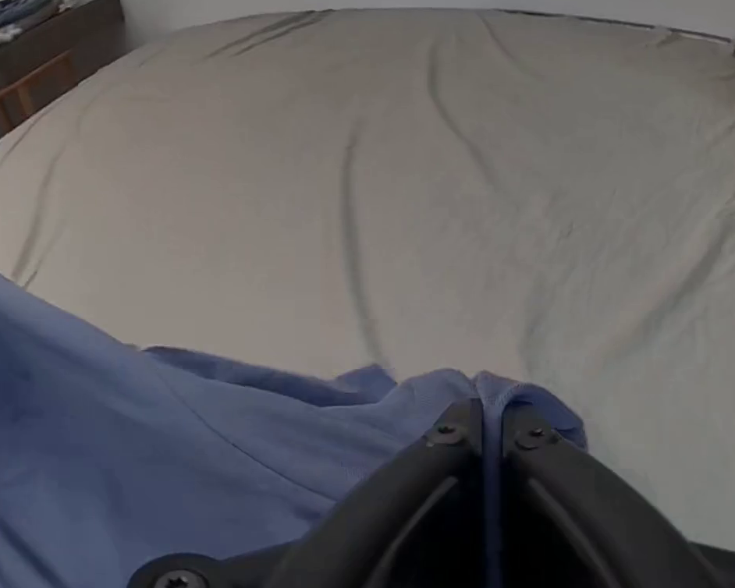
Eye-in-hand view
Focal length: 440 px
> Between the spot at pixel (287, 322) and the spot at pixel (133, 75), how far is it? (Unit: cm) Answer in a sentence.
The distance separating the spot at pixel (133, 75) and the spot at pixel (287, 322) is roughly 111.5 centimetres.
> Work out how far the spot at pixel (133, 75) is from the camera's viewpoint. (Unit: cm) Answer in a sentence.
The range from the camera to the spot at pixel (133, 75) is 107.3 centimetres.
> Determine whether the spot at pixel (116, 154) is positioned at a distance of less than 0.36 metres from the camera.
no
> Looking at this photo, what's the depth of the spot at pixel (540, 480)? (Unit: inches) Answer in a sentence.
In camera coordinates, the spot at pixel (540, 480) has a depth of 2.9 inches.
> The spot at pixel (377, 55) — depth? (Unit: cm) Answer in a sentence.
In camera coordinates, the spot at pixel (377, 55) has a depth of 80.0 centimetres.
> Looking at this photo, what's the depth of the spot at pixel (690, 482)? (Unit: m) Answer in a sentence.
The spot at pixel (690, 482) appears at a camera distance of 0.210 metres.
